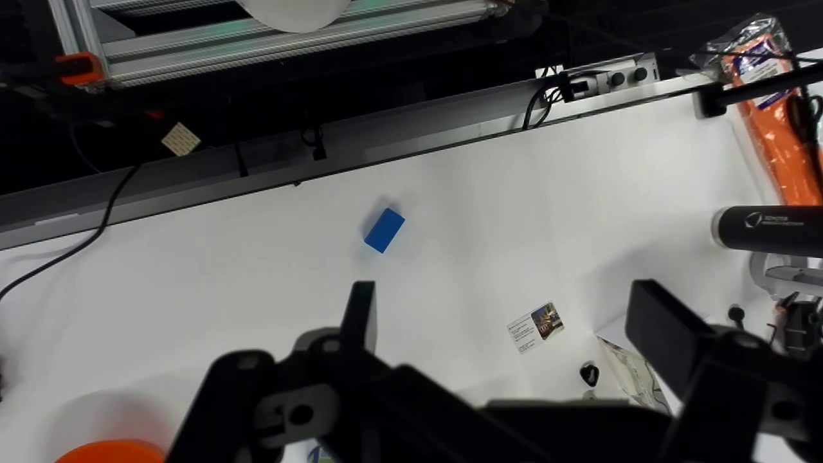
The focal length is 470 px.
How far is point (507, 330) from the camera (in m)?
0.741
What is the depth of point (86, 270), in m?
0.645
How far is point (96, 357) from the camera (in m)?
0.655
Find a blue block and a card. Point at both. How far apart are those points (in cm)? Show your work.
Blue block: pixel (384, 230), depth: about 68.3 cm
Card: pixel (538, 325), depth: about 74.8 cm
Difference in the image plane: about 28.3 cm
Depth difference = 74.8 - 68.3 = 6.5 cm
Straight-line distance = sqrt(difference in the image plane^2 + depth difference^2) = sqrt(28.3^2 + 6.5^2) = 29.0 cm
